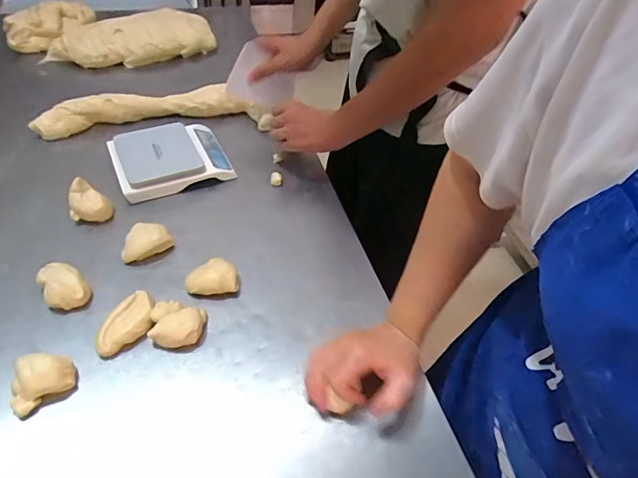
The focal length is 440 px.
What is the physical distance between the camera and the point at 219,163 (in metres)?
0.76

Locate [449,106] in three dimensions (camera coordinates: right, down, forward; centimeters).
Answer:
(18.5, -18.9, 63.5)

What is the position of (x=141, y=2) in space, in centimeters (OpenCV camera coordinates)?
(-56.6, -75.3, 140.2)

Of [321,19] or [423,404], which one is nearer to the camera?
[423,404]

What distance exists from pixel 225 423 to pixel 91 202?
0.39 m

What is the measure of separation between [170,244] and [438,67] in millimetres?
435

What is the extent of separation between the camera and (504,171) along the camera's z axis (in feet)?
1.11

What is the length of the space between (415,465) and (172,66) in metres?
0.95

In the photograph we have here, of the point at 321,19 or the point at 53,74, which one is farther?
the point at 53,74

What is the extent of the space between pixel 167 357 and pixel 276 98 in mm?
507

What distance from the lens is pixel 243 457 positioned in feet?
1.55

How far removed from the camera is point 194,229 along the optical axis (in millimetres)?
663

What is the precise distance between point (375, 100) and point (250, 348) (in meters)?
0.38

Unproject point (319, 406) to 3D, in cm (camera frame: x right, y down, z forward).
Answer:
(0.0, 19.1, 49.7)

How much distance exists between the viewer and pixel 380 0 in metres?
0.60

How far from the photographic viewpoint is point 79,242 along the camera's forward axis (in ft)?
2.10

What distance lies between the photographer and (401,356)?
0.49m

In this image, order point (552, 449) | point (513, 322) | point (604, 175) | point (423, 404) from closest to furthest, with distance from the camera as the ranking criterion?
point (604, 175) → point (552, 449) → point (513, 322) → point (423, 404)

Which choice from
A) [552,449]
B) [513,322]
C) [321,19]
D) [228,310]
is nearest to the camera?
[552,449]

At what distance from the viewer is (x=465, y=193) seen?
1.511ft

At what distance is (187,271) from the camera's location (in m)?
0.61

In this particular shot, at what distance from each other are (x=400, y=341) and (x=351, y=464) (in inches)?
5.67

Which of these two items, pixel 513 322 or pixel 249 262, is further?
pixel 249 262
